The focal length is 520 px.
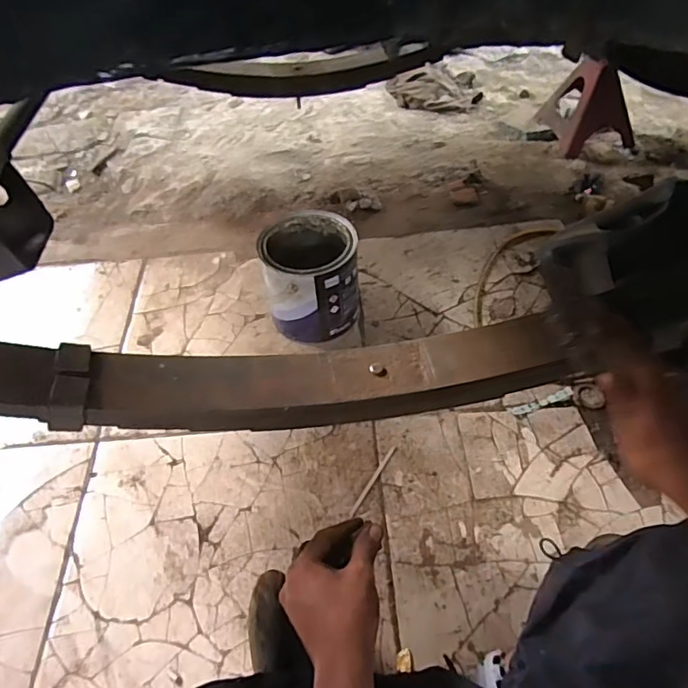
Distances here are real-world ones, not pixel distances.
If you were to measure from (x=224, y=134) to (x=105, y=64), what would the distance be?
62.3 centimetres

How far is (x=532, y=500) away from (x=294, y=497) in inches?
11.94

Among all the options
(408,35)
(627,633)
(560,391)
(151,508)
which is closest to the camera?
(408,35)

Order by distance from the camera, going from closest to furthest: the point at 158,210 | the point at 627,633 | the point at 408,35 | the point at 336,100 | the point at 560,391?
the point at 408,35 → the point at 627,633 → the point at 560,391 → the point at 158,210 → the point at 336,100

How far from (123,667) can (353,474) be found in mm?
332

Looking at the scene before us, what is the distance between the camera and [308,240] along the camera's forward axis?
0.843 metres

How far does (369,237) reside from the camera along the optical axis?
0.969 meters

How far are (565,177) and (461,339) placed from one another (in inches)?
26.39

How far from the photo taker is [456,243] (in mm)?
943

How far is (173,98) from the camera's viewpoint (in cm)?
131.1

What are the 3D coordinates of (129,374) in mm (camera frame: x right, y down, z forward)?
(-182, 26, 443)

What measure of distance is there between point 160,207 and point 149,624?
0.753 meters

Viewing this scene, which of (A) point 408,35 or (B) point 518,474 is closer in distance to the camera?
(A) point 408,35

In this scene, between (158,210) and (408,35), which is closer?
(408,35)

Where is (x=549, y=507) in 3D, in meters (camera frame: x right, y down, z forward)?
(0.257, 0.204, 0.651)

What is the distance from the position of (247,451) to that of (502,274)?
1.669 ft

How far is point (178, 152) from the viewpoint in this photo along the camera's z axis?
1.148m

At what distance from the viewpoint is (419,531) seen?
637mm

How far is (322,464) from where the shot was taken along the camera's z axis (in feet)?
2.300

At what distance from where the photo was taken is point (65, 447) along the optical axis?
72.8 centimetres

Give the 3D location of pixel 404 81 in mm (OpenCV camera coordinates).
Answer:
(150, -654, 1299)

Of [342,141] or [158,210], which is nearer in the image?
[158,210]

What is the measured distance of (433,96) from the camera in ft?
4.120
